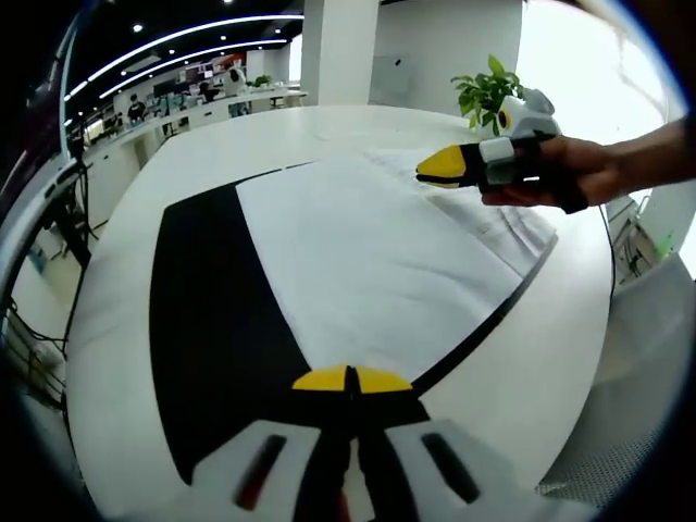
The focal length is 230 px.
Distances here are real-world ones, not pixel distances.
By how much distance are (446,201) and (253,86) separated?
6072 millimetres

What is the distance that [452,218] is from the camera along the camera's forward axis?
8.98 inches

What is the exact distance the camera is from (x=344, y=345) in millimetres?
131

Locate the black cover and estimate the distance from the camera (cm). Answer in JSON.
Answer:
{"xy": [212, 315], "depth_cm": 13.8}

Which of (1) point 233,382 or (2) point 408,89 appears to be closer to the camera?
(1) point 233,382

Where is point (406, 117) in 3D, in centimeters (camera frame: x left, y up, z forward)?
(-21.7, 56.3, 75.6)

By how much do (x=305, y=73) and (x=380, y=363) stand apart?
3.239 metres

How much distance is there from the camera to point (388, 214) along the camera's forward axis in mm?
225

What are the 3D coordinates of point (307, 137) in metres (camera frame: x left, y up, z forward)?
(0.095, 0.268, 0.439)

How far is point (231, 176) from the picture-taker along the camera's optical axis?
0.960 ft

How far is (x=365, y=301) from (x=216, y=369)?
0.357 ft

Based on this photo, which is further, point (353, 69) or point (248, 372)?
point (353, 69)

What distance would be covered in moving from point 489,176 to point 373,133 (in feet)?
1.306

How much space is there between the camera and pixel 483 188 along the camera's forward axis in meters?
0.203

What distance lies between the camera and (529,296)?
0.549ft

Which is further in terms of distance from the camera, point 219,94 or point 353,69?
point 219,94

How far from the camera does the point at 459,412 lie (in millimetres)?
103

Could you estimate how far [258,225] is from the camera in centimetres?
20.9

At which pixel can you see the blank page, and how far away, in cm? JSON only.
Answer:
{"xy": [359, 250], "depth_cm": 18.8}
